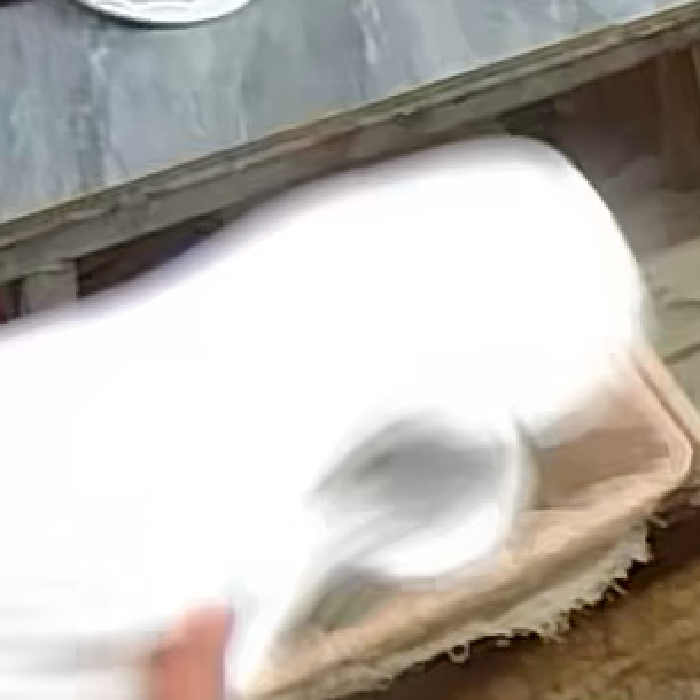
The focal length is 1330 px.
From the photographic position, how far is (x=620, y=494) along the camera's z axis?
45.96 inches

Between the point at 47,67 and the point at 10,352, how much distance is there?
437mm

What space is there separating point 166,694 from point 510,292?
6.13 inches

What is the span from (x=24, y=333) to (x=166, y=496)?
0.246 ft

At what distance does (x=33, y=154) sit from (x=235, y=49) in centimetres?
15.2

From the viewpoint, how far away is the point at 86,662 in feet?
1.115

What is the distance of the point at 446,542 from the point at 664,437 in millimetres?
802

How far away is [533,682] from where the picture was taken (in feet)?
5.277

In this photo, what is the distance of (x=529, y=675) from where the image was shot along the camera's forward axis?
63.65 inches

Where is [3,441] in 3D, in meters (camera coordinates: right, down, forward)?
(-0.097, 0.026, 0.377)

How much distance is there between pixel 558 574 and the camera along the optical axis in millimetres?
1171

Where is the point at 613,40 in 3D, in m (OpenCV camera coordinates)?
(0.173, -0.203, 0.856)

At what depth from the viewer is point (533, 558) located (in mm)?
1124

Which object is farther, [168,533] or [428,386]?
[428,386]

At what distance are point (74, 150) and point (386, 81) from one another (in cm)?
20.0

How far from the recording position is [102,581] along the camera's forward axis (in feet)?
1.113

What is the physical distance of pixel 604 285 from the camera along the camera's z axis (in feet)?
1.342

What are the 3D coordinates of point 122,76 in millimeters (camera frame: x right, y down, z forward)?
(-137, -165, 792)

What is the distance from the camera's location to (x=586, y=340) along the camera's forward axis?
40.4 centimetres
